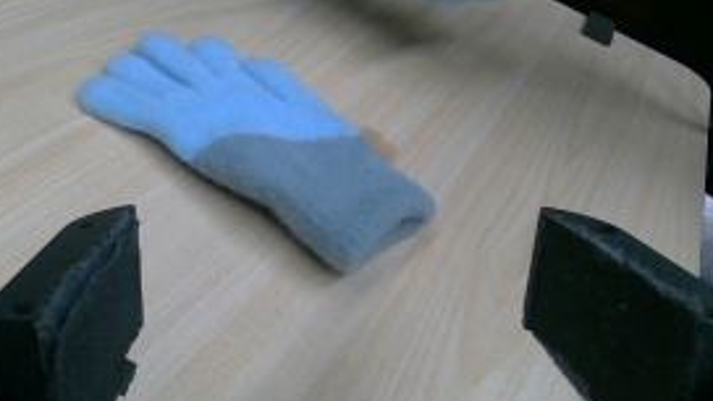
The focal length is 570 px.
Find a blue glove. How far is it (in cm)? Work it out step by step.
Position in the image: (226, 108)
Edges: (131, 54), (412, 232)
Size in the image = sqrt((412 - 131)^2 + (232 - 54)^2) = 333 px
Physical size ≈ 13.2 cm
Depth = focal length * physical size / size in the image = 570 * 13.2 / 333 = 22.6 cm
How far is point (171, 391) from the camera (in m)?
0.147
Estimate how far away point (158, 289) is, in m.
0.166
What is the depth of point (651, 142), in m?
0.307
